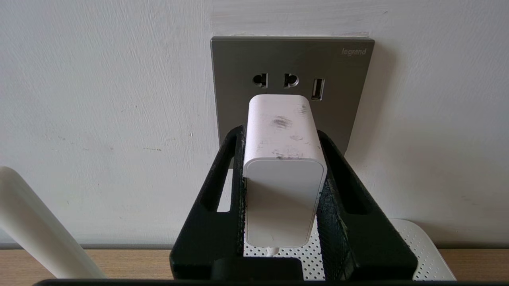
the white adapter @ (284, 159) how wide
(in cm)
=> About 2.9cm.
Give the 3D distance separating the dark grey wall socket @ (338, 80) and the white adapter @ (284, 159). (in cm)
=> About 8.0cm.
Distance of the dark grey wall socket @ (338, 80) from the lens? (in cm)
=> About 14.5cm.
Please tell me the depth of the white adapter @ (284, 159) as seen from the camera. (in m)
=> About 0.088m.
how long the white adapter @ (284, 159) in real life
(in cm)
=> About 7.1cm.
